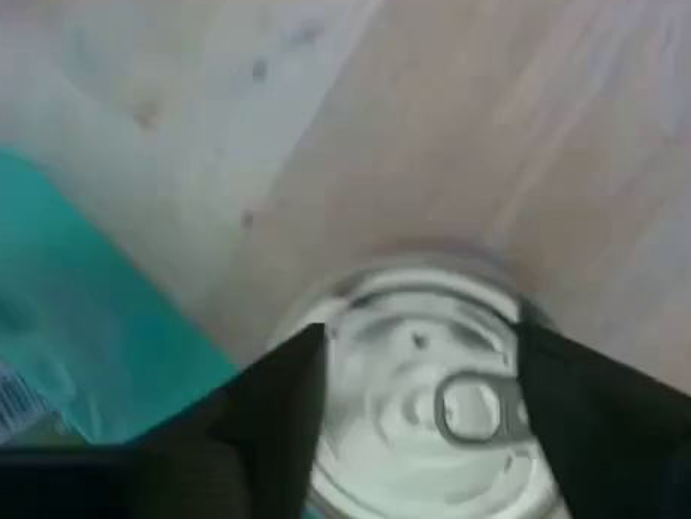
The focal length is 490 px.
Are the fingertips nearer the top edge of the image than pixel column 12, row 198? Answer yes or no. No.
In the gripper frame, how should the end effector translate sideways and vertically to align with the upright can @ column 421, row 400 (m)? Shift 0.007 meters right and 0.059 meters down.
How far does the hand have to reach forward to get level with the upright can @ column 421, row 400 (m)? Around 0.057 meters forward.
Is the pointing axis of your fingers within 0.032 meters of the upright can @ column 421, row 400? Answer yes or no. no
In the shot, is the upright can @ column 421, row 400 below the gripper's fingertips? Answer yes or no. Yes.
